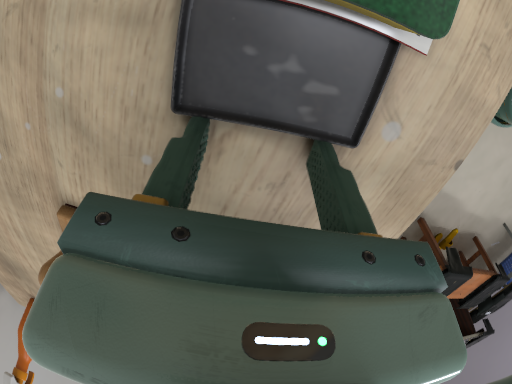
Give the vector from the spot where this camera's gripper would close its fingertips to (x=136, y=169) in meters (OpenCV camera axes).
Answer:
(-0.086, 0.014, 0.018)

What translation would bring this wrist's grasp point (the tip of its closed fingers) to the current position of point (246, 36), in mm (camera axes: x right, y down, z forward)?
(-7, -46, -38)

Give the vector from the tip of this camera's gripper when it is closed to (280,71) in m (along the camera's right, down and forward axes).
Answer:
(0.010, -0.032, -0.026)

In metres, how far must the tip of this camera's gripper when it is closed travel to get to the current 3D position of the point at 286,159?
0.023

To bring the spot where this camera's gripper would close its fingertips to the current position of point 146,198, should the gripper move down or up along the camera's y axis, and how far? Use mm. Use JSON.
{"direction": "down", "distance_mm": 32}

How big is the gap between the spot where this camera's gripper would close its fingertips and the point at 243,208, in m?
0.060

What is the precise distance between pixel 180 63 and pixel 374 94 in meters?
0.105

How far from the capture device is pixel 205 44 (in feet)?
0.374

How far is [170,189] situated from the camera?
0.289 feet

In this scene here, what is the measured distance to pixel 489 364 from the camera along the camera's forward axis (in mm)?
1866

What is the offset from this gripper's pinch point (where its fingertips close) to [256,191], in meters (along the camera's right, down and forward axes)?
(-0.002, 0.030, 0.030)

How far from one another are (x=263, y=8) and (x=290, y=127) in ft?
0.220

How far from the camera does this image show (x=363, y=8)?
0.226 feet

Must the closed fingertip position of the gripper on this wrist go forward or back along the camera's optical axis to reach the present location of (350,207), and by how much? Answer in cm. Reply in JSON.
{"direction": "back", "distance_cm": 4.8}

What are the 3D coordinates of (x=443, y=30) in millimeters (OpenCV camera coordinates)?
(65, -56, 62)

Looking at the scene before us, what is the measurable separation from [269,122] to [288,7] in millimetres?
64

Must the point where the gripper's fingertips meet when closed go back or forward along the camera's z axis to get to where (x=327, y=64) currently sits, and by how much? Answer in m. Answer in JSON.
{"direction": "back", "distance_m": 0.030}

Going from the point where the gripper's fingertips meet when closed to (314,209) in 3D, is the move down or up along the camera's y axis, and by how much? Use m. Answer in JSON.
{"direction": "down", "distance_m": 0.043}

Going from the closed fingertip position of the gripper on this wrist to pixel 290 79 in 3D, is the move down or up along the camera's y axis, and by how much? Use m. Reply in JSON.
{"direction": "up", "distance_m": 0.029}

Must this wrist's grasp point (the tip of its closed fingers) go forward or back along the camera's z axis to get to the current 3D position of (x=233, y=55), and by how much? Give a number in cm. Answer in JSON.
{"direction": "back", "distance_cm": 3.2}
